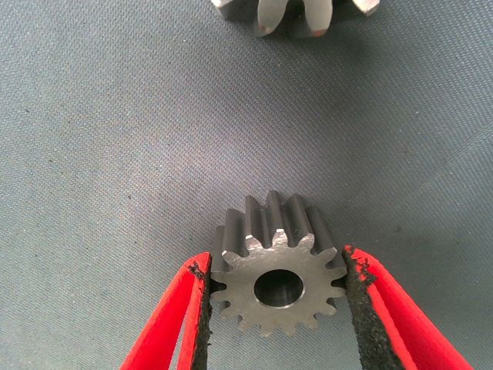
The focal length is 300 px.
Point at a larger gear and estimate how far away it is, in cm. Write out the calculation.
Position in the image: (278, 264)
Edge pixels: (213, 262), (344, 265)
Apparent span = sqrt((344 - 213)^2 + (265 - 262)^2) = 131 px
Physical span: about 3.7 cm
Depth = focal length * physical span / apparent span = 300 * 3.7 / 131 = 8.5 cm
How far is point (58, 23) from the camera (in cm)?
8.3
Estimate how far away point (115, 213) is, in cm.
10.8
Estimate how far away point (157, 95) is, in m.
0.092
